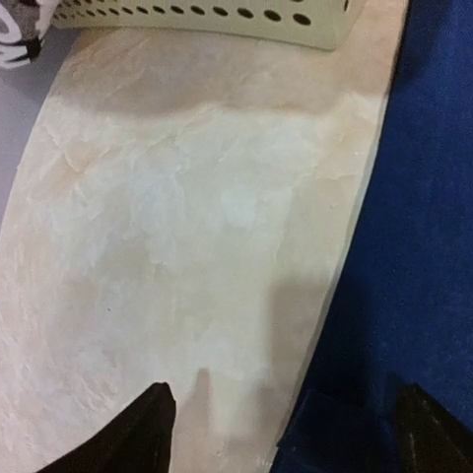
**Question:** how far is the navy cloth @ (468, 295) in front of gripper along the direction its pointing
Report lengths in cm.
**Answer:** Approx. 3.1 cm.

**Question:** vertical distance from gripper axis to the navy cloth @ (468, 295) (tool frame) in cm?
**Answer:** Shift 1.7 cm up to line up.

**Question:** Tell me how to nudge the arm so it's aiming right at the pale perforated plastic basket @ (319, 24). Report lengths in cm.
**Answer:** 1.5 cm right and 11.6 cm up, then it's aligned.

**Question:** Is the target, the navy cloth @ (468, 295), left or right of where the fingers are?
**Answer:** Easy: right.

**Question:** the depth at the pale perforated plastic basket in cm?
**Answer:** It's 12.8 cm away.

